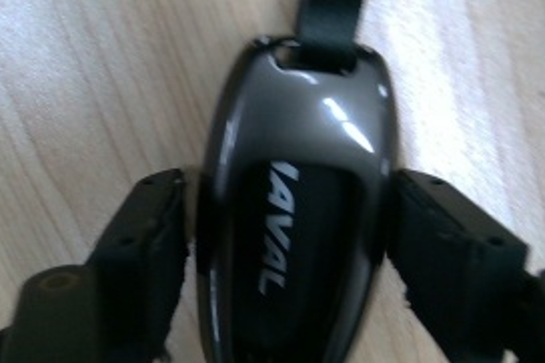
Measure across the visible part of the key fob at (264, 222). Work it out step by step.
True size ≈ 3.6 cm
Edge pixels: (198, 215), (381, 237)
Size in the image = √((381 − 198)² + (237 − 215)²) = 184 px
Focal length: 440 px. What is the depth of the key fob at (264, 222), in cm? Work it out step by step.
Distance = focal length × true size / size in the image = 440 × 3.6 / 184 = 8.6 cm
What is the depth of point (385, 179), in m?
0.083
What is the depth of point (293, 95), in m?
0.079
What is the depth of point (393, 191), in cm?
8.5
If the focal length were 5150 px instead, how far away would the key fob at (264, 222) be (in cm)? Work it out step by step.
Distance = focal length × true size / size in the image = 5150 × 3.6 / 184 = 100.8 cm
